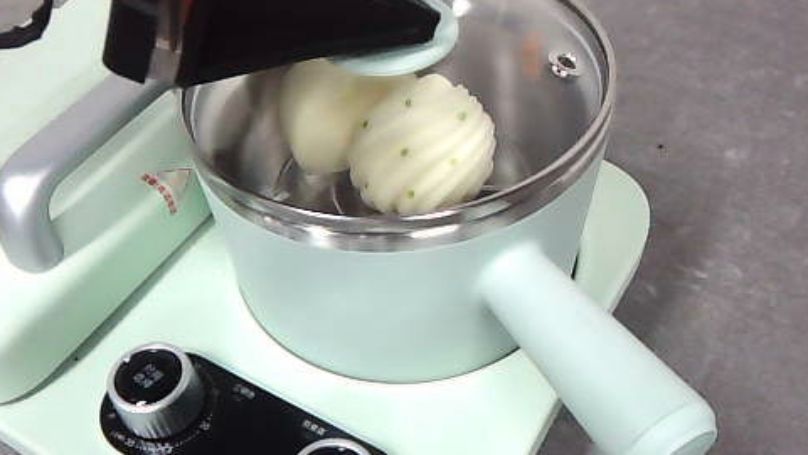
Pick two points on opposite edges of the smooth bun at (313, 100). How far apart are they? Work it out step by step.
Physical size ≈ 3.6 cm
Edge pixels: (284, 81), (356, 128)
Apparent size = √((356 − 284)² + (128 − 81)²) = 86 px
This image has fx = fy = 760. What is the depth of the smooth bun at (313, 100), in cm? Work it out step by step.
Depth = focal length × physical size ÷ apparent size = 760 × 3.6 ÷ 86 = 31.8 cm
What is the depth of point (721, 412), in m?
0.34
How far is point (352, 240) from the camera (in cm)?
24.3
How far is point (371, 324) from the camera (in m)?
0.28
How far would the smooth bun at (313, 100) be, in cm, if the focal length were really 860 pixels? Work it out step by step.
Depth = focal length × physical size ÷ apparent size = 860 × 3.6 ÷ 86 = 36.0 cm
